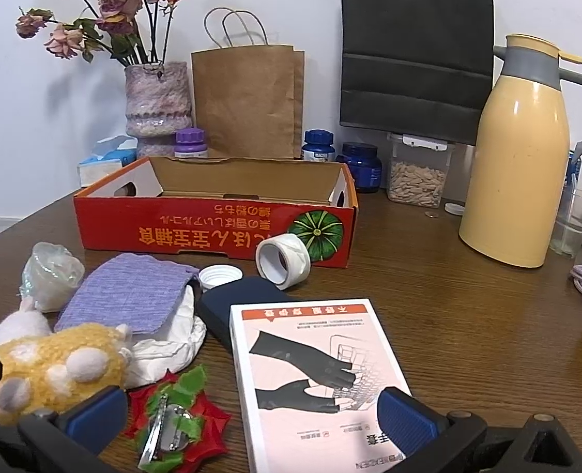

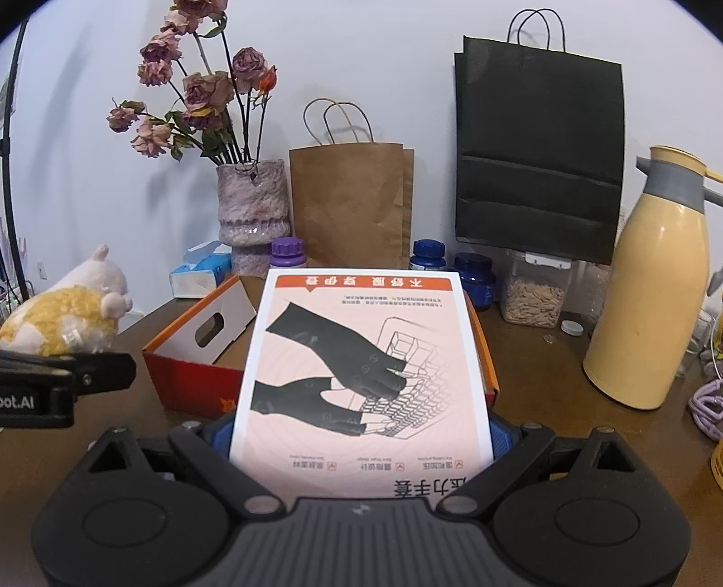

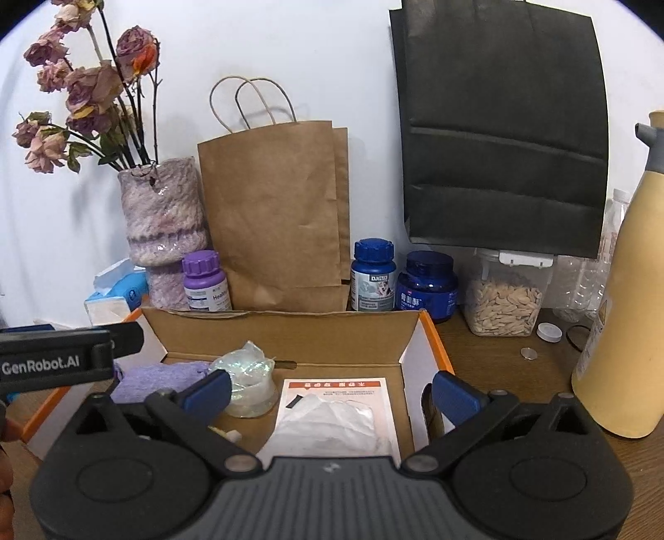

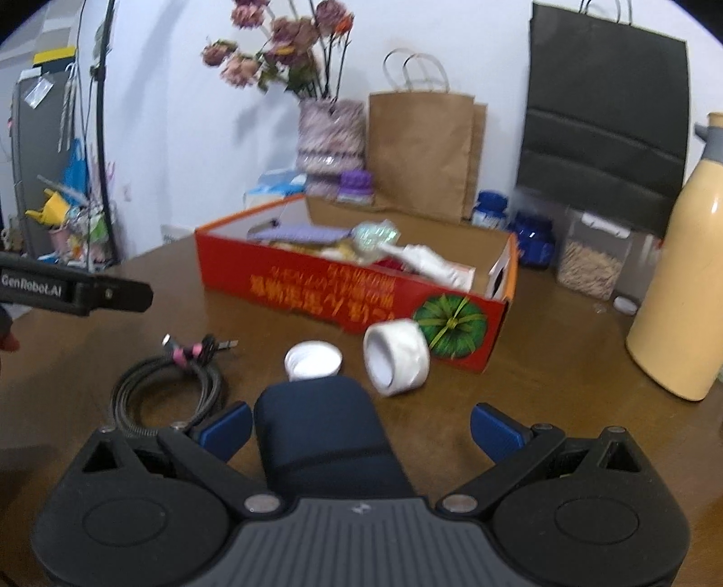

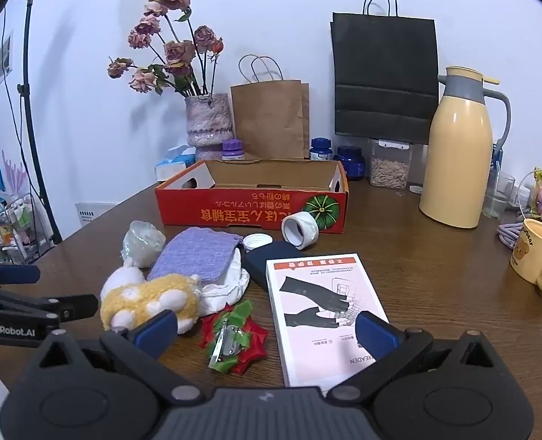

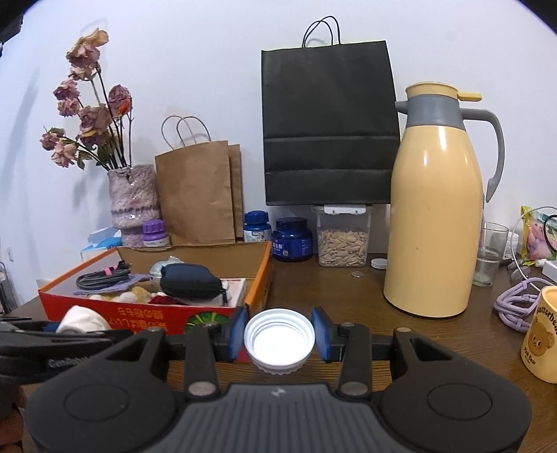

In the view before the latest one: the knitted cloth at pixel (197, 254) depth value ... 33.1 centimetres
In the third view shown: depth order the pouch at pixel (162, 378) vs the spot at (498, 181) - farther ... the spot at (498, 181)
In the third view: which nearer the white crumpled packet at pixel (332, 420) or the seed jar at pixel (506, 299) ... the white crumpled packet
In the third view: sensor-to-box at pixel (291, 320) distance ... 31.2 centimetres
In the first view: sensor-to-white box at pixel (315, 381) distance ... 19.9 centimetres
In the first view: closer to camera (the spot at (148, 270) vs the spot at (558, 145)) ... the spot at (148, 270)
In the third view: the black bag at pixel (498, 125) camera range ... 25.7 centimetres
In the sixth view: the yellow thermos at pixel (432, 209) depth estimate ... 26.7 centimetres
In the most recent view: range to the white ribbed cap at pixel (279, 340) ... 12.5 centimetres
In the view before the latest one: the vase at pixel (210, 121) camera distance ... 69.6 centimetres
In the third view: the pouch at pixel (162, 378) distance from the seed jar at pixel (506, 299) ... 39.4 centimetres
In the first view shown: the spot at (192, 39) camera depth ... 71.5 centimetres
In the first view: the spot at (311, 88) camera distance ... 72.0 centimetres
